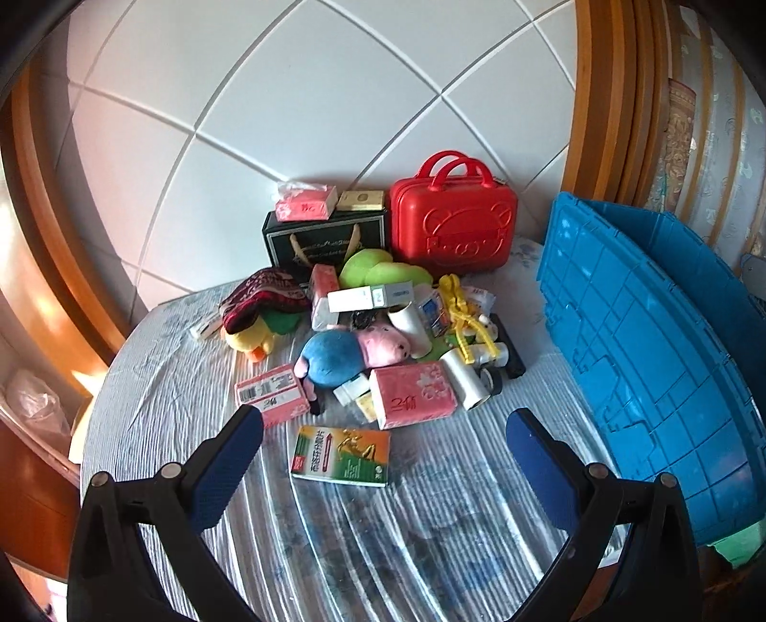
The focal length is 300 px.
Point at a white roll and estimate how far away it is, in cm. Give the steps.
Position in the image: (466, 385)
Edge pixels: (449, 350), (479, 405)
Size in the image = √((479 − 449)² + (405 − 350)²) = 63 px
True size ≈ 10.4 cm
Distance = focal length × true size / size in the image = 300 × 10.4 / 63 = 49.5 cm
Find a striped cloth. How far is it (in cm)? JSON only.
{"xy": [383, 527], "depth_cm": 34.5}
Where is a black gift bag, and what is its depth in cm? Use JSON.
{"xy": [326, 242], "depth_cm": 63.3}
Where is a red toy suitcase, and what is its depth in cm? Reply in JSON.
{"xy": [453, 225], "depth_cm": 59.6}
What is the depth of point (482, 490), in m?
0.374
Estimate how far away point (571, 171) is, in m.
0.693
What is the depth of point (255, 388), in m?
0.456
